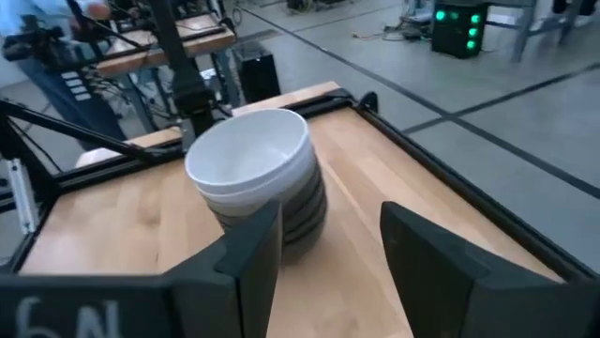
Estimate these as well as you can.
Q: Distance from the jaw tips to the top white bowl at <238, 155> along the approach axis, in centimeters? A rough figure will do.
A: 30 centimeters
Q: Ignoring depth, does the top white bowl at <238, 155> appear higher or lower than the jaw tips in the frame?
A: higher
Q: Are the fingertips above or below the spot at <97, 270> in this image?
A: above
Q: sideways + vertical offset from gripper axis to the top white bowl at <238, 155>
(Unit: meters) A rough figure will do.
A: 0.09 meters to the left / 0.07 meters down
